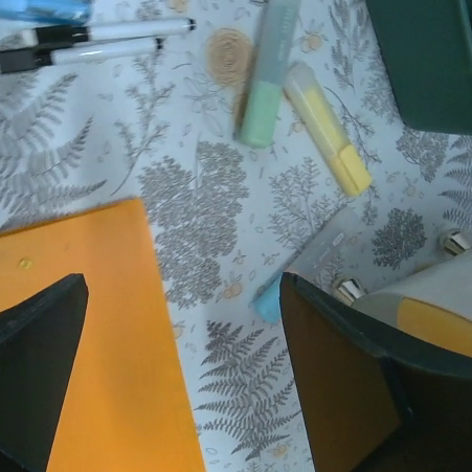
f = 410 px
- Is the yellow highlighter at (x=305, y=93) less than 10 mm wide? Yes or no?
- no
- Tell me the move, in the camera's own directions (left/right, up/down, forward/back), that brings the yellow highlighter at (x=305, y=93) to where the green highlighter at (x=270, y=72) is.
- left by 29 mm, up by 10 mm, back by 15 mm
